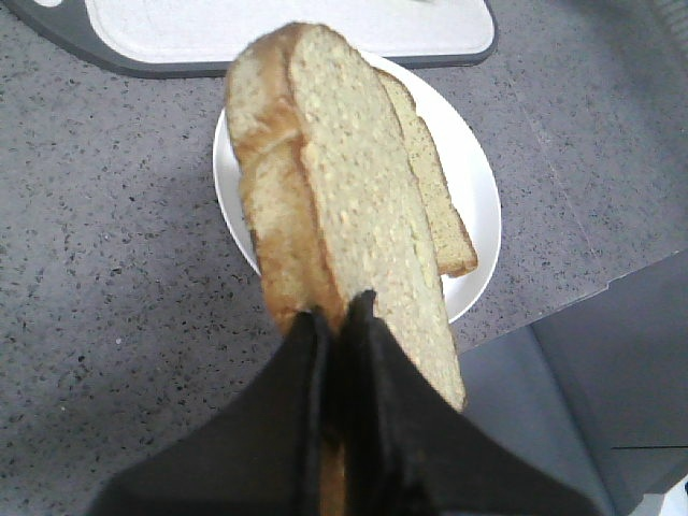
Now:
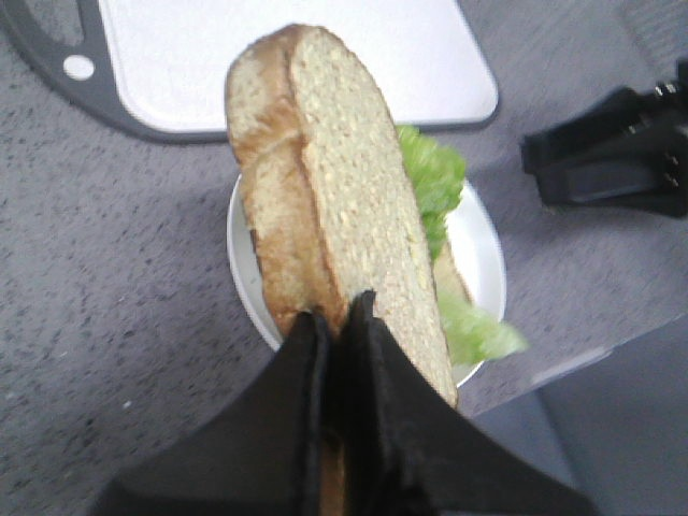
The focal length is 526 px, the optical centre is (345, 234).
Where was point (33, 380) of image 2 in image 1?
[19, 317]
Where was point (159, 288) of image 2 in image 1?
[145, 226]
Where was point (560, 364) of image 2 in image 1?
[558, 299]
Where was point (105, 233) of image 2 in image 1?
[86, 170]
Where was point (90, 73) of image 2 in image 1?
[60, 1]
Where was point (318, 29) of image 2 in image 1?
moved
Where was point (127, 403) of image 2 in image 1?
[118, 339]
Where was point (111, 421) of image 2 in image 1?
[102, 358]
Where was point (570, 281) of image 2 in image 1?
[568, 216]
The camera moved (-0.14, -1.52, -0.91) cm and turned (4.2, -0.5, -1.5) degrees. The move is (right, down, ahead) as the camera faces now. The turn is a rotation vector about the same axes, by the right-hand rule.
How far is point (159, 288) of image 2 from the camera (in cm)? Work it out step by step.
Same point in image 1: (145, 226)
Lens distortion: small
With the camera's turn undone = (145, 226) rotated by (-4.2, 0.5, 1.5) degrees = (150, 259)
Shift in y = 259 - 288 = -29 px
Pixels from centre = 259 - 234 = 25 px
Depth = (focal length * move down - pixels from centre * move ahead) / shift = (526 * (-1.52) - 25 * (-0.91)) / (-29) = (-799.52 - (-22.75)) / (-29) = -776.77 / (-29) = 26.8 cm
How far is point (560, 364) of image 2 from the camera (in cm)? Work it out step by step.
Same point in image 1: (558, 299)
Lens distortion: small
With the camera's turn undone = (558, 299) rotated by (-4.2, 0.5, 1.5) degrees = (564, 345)
Shift in y = 345 - 364 = -19 px
Pixels from centre = 345 - 234 = 111 px
Depth = (focal length * move down - pixels from centre * move ahead) / shift = (526 * (-1.52) - 111 * (-0.91)) / (-19) = (-799.52 - (-101.01)) / (-19) = -698.51 / (-19) = 36.8 cm
